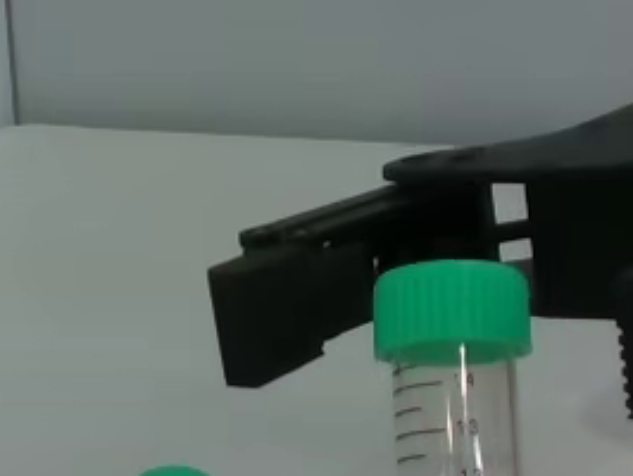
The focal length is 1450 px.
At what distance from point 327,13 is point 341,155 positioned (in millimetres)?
78

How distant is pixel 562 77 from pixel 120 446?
370 mm

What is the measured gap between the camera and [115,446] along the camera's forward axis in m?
0.532

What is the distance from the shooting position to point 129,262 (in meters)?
0.667

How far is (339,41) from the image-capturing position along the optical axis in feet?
2.627

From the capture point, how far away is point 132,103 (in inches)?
32.56

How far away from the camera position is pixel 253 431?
0.545 m

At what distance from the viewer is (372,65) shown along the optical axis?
2.638ft

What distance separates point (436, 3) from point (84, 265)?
250 millimetres

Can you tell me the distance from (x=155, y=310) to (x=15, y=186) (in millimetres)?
156

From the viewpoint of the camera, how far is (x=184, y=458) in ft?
1.728

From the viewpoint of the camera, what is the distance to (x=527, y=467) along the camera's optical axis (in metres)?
0.534

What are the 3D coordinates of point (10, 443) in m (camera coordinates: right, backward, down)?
(-0.113, -0.529, 0.077)

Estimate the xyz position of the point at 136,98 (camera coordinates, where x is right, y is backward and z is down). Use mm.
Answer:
(-102, -825, -80)

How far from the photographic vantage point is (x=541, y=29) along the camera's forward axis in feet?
2.581

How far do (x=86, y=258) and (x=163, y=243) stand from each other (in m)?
0.039

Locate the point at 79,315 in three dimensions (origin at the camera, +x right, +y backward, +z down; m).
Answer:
(-0.102, -0.620, 0.034)
